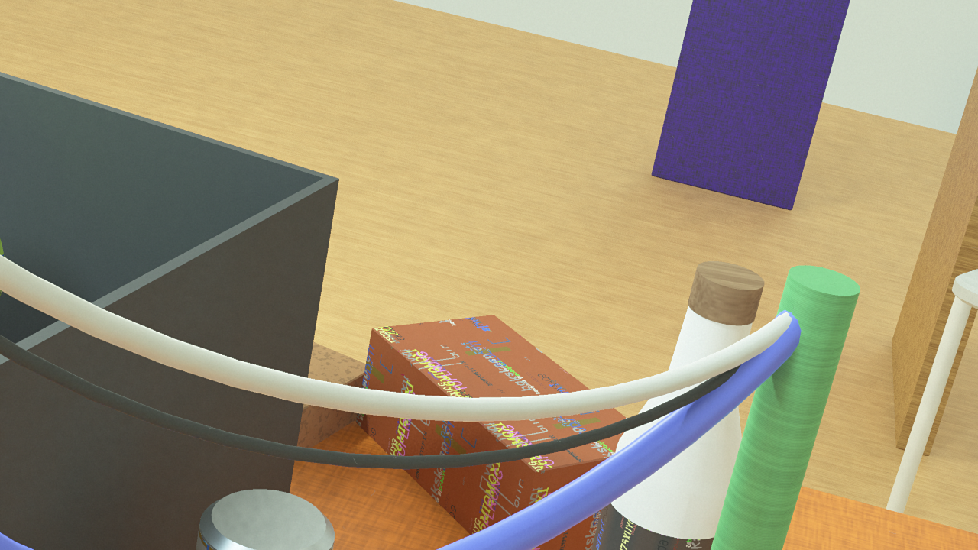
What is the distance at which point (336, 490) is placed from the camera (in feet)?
2.973

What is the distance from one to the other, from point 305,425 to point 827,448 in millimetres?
2063

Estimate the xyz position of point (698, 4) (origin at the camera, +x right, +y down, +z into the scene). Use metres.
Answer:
(0.526, -0.679, 3.955)

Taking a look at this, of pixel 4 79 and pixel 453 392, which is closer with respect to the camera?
pixel 4 79

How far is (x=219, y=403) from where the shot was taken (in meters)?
0.688

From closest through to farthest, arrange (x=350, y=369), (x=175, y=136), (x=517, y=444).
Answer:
(x=175, y=136) → (x=517, y=444) → (x=350, y=369)

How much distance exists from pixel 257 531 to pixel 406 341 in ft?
1.138

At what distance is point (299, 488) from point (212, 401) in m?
0.231

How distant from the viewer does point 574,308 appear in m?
3.225

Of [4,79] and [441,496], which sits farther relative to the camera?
[441,496]

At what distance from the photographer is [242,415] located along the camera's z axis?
716 millimetres

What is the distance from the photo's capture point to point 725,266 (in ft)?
2.275

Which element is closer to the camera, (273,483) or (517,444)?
(273,483)

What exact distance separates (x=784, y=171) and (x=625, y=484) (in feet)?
12.131

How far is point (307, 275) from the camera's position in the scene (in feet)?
2.421

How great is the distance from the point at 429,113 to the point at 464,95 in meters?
0.256

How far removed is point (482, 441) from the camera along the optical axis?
87.1 cm

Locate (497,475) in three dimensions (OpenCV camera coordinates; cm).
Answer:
(0.4, 11.0, 86.2)

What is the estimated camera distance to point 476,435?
0.876 metres

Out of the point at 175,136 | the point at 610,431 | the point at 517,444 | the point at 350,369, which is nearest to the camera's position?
the point at 610,431

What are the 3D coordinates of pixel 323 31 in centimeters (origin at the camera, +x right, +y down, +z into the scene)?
(-51.0, -75.1, 486.5)

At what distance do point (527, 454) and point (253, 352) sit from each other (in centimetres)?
31.0

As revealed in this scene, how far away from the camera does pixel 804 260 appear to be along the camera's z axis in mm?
3750
